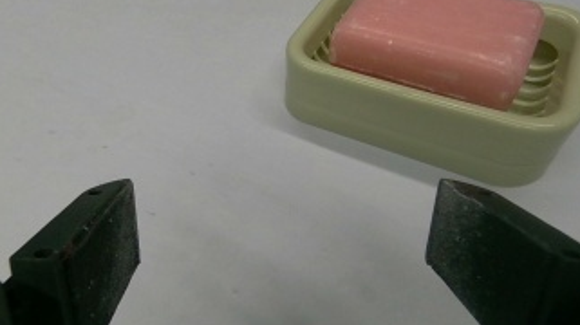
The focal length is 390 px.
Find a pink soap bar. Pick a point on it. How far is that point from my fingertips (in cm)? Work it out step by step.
Where the fingertips would meet: pixel (281, 210), depth ≈ 11.2 cm
Pink soap bar: pixel (443, 38), depth ≈ 15.4 cm
Ahead = object depth - fingertip depth = 15.4 - 11.2 = 4.2 cm
Right of the fingertips ≈ 6.7 cm
Down from the fingertips ≈ -6.5 cm
Distance = sqrt(ahead^2 + right^2 + down^2) = sqrt(4.2^2 + 6.7^2 + (-6.5)^2) = 10.2 cm
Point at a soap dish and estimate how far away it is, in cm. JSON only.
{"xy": [497, 147], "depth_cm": 15.2}
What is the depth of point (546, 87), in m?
0.167
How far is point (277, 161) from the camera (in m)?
0.186
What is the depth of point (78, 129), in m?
0.215
